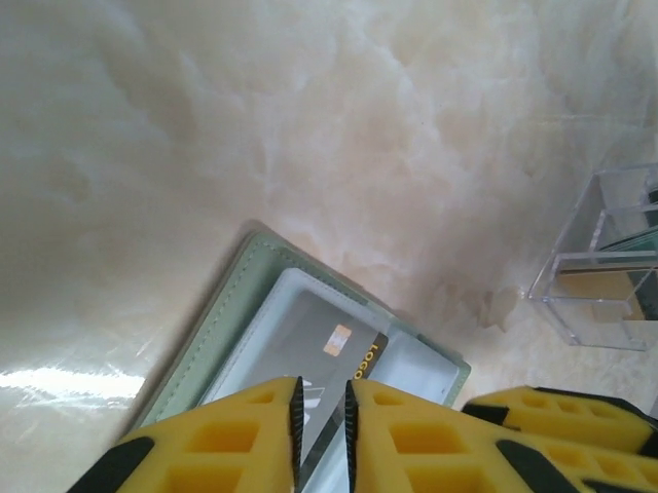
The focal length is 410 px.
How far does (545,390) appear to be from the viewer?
163 mm

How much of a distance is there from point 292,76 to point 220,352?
0.286 feet

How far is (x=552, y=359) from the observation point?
0.303 m

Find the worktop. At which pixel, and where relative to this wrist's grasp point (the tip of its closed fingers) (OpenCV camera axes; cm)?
[258, 123], offset (-1.9, -7.0, 2.1)

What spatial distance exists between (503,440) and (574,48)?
21.5 cm

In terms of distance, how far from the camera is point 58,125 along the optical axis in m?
0.088

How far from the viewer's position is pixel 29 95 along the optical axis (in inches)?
3.29

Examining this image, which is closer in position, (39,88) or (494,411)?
(39,88)

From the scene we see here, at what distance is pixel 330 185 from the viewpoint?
0.445ft

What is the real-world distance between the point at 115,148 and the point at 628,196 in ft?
1.143

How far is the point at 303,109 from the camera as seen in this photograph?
122 millimetres

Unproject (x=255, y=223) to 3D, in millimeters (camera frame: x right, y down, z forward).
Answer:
(-20, -8, 123)

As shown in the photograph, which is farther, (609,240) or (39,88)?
(609,240)

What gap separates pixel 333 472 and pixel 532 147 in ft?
0.593

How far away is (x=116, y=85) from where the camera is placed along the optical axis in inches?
3.63

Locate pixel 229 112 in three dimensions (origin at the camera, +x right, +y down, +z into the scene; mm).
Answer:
(-25, -37, 109)

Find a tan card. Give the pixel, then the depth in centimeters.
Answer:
[601, 282], 23.9 centimeters

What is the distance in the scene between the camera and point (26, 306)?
0.093 m

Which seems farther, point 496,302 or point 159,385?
point 496,302
